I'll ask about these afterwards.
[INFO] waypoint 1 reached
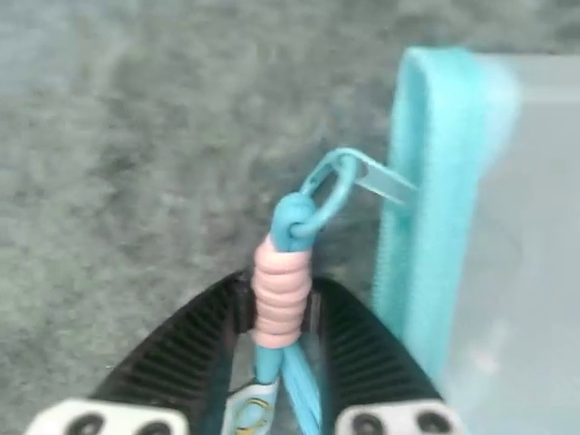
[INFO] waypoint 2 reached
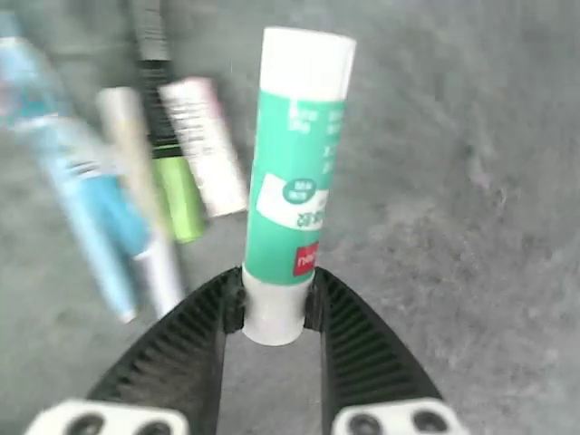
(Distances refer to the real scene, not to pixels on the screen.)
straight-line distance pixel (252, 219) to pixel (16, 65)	140 mm.
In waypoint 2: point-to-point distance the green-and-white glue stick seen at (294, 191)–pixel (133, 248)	126 mm.
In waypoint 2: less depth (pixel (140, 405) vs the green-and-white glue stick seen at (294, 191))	Pixel (140, 405).
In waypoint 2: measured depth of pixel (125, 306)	203 mm.
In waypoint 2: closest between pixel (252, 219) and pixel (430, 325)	Pixel (252, 219).
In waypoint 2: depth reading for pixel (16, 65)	175 mm.
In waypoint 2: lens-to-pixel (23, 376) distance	216 mm.
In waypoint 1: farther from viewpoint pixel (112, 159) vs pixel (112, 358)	Pixel (112, 358).
